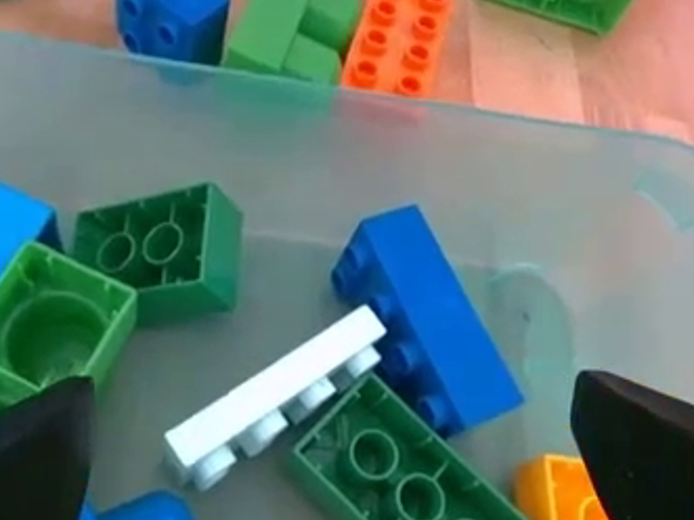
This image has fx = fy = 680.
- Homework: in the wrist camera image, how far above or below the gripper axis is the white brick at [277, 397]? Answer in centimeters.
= down: 3.2
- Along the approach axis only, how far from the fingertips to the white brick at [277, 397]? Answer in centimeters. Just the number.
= 5.5
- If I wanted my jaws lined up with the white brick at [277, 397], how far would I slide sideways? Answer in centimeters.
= left: 0.8
